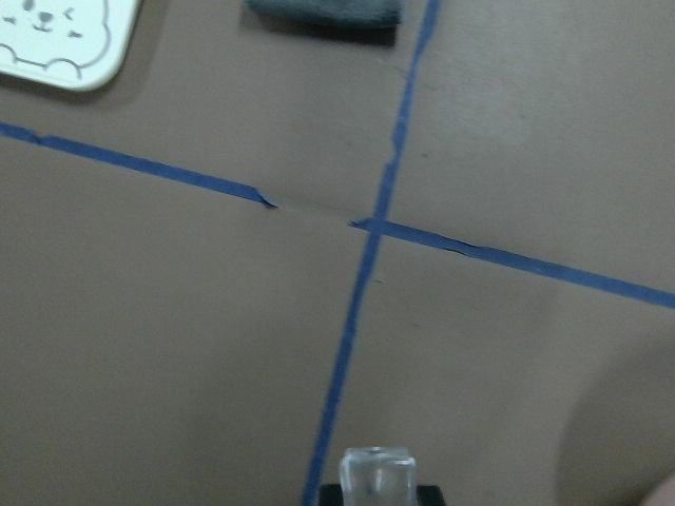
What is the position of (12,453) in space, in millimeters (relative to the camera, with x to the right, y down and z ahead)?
(-234, 145, 347)

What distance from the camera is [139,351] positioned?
1.142 feet

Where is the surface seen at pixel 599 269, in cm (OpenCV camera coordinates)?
(17.7, 1.2, 33.2)

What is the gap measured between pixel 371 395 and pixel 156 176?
22.1cm

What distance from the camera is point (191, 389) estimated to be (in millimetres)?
343

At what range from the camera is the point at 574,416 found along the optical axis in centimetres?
32.4

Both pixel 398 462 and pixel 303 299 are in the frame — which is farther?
pixel 303 299

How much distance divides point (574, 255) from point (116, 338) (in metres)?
0.327

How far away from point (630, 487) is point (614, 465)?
17 millimetres

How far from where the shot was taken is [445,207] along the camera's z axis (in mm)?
343

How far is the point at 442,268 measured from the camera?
1.113 ft

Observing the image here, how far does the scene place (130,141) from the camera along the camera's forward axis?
0.363 m

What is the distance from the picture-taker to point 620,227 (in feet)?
1.093

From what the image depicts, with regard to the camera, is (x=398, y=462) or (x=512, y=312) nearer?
(x=398, y=462)

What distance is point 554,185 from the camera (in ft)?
1.112

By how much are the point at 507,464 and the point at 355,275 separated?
161 mm
